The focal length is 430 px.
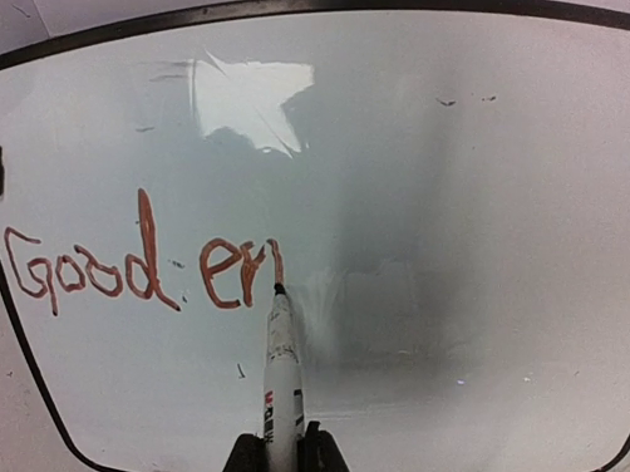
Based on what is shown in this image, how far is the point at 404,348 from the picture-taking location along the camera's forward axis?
148mm

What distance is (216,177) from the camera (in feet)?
0.427

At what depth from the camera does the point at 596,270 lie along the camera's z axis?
0.133m

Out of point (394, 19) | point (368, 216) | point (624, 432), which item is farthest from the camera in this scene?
point (624, 432)

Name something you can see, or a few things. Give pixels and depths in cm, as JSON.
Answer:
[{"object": "marker", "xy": [282, 359], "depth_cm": 11.5}, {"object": "whiteboard", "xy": [492, 183], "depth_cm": 12.5}]

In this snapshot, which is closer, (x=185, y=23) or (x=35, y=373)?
(x=185, y=23)

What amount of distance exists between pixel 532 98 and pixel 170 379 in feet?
0.543

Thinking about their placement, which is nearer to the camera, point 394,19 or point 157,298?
point 394,19

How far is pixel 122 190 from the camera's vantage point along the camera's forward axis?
0.133 m

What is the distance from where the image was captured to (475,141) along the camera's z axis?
12.1 centimetres

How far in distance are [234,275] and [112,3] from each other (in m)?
0.715

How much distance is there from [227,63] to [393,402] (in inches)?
5.25

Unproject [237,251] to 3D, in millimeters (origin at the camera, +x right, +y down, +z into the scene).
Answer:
(-25, 5, 139)

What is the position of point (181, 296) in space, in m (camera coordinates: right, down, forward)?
(-0.047, 0.022, 0.147)

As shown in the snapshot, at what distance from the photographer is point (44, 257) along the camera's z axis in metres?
0.146

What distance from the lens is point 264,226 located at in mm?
135

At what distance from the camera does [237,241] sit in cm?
13.8

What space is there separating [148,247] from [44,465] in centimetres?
20.3
